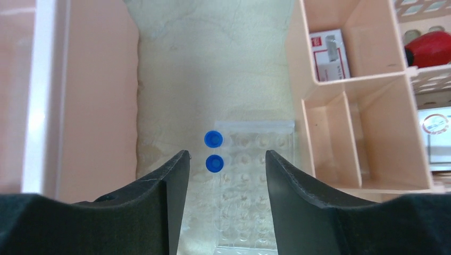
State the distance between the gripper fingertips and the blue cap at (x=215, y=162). Straight-line range from the fingertips to the blue cap at (x=215, y=162): 19 millimetres.
